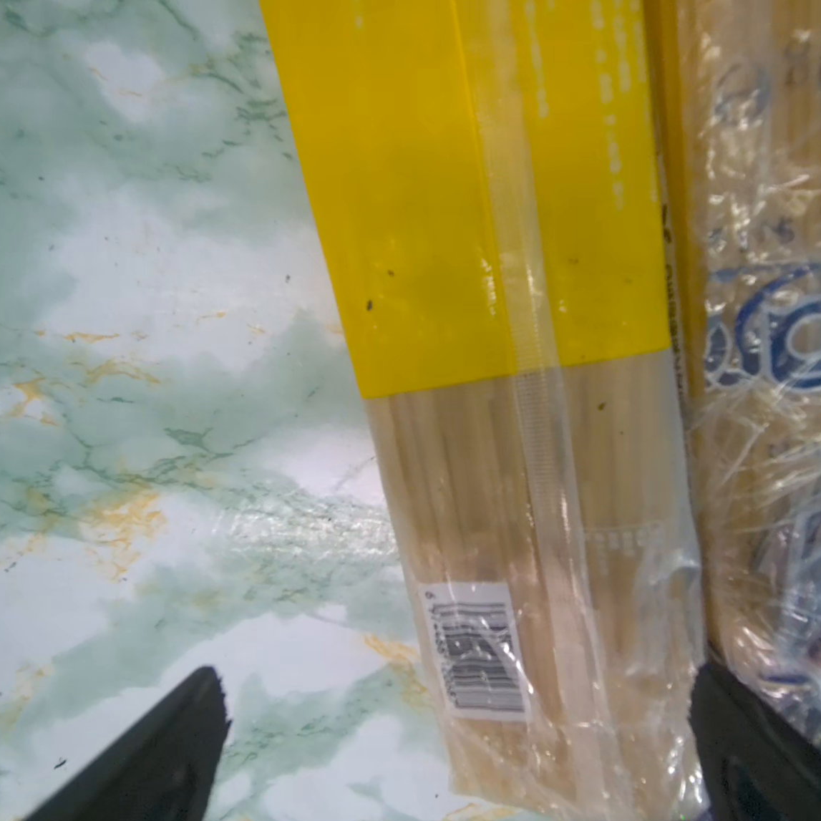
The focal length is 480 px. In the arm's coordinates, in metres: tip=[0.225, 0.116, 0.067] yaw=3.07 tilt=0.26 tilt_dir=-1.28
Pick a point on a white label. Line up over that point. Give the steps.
White label: pixel (472, 621)
Where the gripper would land: (455, 617)
Offset right in the picture ~ 0.004 m
Offset up in the picture ~ -0.001 m
Picture right, in the arm's axes = (cos(yaw), sin(yaw)) = (cos(3.07), sin(3.07)) = (-0.997, 0.072)
Picture up, in the arm's axes = (-sin(yaw), cos(yaw)) = (-0.072, -0.997)
Move = offset right * picture right + offset up * picture up = 0.004 * (-0.997, 0.072) + (-0.001) * (-0.072, -0.997) = (-0.004, 0.001) m
Goal = tip + move = (0.225, 0.116) + (-0.004, 0.001) = (0.221, 0.117) m
Length of the move = sqrt((-0.004)**2 + 0.001**2) = 0.004 m
Lined up already (within 0.02 m)? 0.004 < 0.02, so yes
